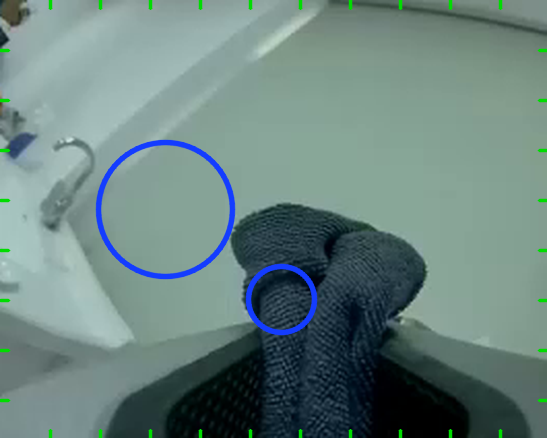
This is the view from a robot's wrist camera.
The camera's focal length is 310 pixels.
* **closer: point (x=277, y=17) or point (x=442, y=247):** point (x=442, y=247)
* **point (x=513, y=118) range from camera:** 857 millimetres
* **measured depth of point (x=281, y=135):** 1154 millimetres
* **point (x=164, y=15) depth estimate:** 2062 millimetres
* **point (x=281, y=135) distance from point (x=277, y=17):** 897 millimetres
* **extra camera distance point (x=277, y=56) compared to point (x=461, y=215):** 727 millimetres
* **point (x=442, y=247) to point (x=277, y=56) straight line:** 1269 millimetres
